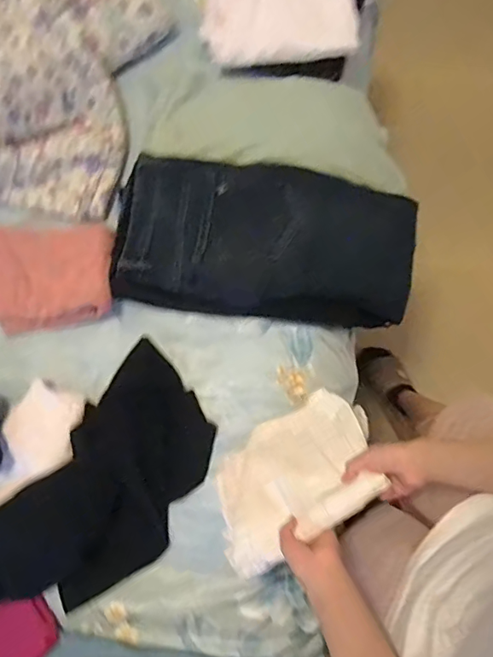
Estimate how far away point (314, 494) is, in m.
0.697
